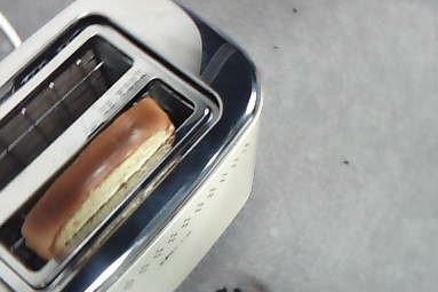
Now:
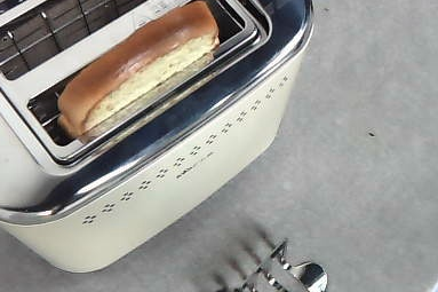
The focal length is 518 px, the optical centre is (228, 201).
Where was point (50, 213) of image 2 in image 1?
out of view
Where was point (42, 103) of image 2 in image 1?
[10, 226]
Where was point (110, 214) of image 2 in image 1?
out of view
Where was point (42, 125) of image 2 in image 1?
[14, 249]
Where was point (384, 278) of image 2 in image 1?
out of view
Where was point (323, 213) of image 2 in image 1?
[315, 252]
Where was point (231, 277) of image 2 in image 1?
out of view
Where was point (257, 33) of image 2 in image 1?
[209, 111]
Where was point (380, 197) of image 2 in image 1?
[368, 224]
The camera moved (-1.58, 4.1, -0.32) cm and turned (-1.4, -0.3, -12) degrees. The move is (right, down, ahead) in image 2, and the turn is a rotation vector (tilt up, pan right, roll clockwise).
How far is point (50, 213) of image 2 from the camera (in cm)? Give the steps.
Match in image 1: out of view, so can't triangulate
Depth by eye ≈ 29.1 cm
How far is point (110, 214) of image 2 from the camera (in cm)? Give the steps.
Match in image 1: out of view, so can't triangulate
Depth by eye ≈ 33.9 cm
